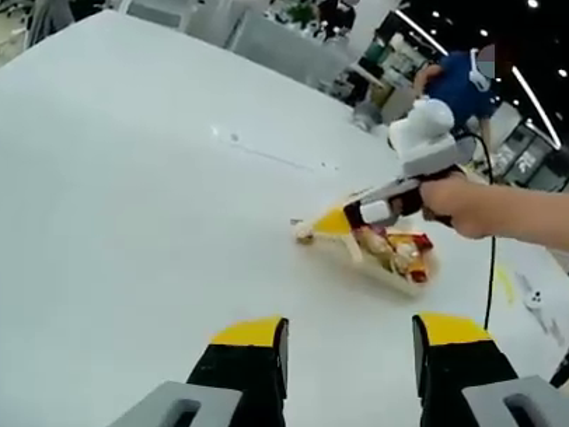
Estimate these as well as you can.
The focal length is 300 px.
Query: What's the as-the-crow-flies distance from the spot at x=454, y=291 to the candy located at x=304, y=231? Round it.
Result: 33 cm.
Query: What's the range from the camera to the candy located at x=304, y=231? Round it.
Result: 38 cm.
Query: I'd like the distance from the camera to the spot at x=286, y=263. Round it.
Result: 36 cm.
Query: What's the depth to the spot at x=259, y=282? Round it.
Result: 32 cm.
